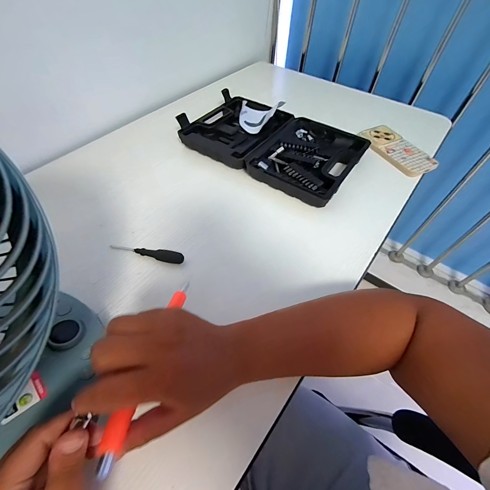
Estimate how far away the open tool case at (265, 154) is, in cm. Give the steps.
Edge pixels: (176, 116), (347, 176)
Real span across the line of sight: about 36.7 cm
Span in the image = sqrt((347 - 176)^2 + (176 - 116)^2) = 181 px
Focal length: about 250 px
Depth = focal length * real span / span in the image = 250 * 36.7 / 181 = 50.7 cm
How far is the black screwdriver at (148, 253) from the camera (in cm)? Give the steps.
Edge pixels: (109, 246), (184, 259)
Real span across the line of sight: about 11.1 cm
Span in the image = sqrt((184 - 109)^2 + (259 - 246)^2) = 76 px
Depth = focal length * real span / span in the image = 250 * 11.1 / 76 = 36.5 cm
